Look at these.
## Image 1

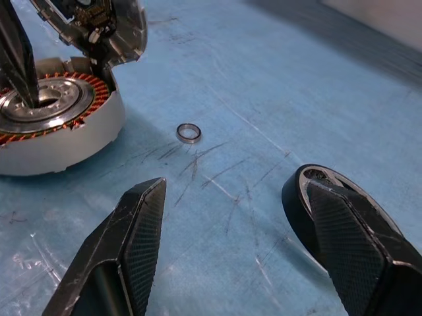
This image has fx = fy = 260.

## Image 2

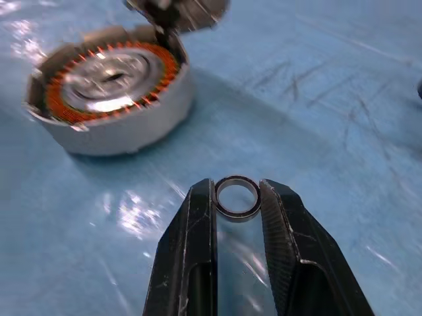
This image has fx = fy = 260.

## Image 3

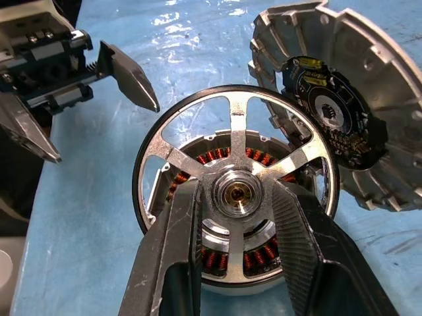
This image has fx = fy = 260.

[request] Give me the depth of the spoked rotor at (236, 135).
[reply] 105 mm.
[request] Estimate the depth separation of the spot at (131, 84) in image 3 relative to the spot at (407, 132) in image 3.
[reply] 93 mm.
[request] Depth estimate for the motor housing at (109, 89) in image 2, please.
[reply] 143 mm.
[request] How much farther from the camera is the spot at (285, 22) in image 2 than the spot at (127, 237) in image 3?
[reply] 45 mm.
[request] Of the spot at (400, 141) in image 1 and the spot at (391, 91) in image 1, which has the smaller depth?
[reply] The spot at (400, 141) in image 1.
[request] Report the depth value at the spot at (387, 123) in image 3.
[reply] 92 mm.
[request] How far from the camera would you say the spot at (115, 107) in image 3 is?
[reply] 264 mm.
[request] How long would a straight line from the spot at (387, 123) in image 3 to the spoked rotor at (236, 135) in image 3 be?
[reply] 54 mm.
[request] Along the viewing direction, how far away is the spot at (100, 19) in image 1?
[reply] 150 mm.
